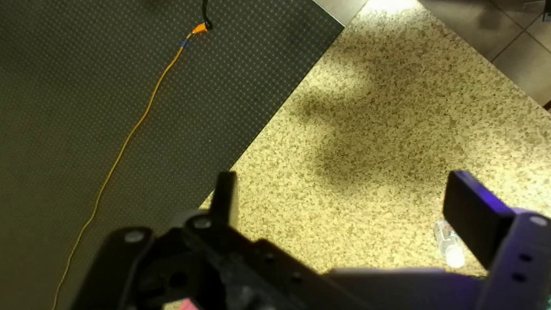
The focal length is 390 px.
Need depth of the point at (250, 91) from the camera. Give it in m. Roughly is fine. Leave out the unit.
1.6
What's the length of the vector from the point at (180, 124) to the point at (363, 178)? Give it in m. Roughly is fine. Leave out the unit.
1.2
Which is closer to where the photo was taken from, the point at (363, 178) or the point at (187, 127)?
point at (363, 178)
